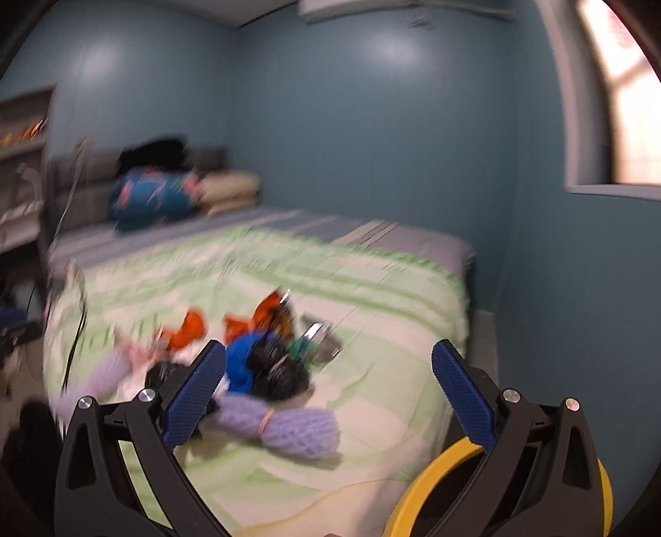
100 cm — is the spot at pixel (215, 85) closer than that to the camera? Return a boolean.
False
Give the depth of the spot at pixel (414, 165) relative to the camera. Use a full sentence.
The distance between the lens and the spot at pixel (414, 165) is 150.4 cm.
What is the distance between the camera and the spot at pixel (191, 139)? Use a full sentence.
In this image, the depth of the spot at pixel (191, 139) is roughly 201.8 cm.
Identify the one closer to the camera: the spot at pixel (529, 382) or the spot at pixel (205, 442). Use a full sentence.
In the comparison between the spot at pixel (529, 382) and the spot at pixel (205, 442), the closer to the camera is the spot at pixel (205, 442).
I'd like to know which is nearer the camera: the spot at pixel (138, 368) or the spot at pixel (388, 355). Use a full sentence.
Looking at the spot at pixel (138, 368) and the spot at pixel (388, 355), what sits nearer the lens is the spot at pixel (138, 368).
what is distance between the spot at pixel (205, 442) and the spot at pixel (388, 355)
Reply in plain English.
Straight-line distance, the spot at pixel (205, 442) to the spot at pixel (388, 355): 27.5 cm.
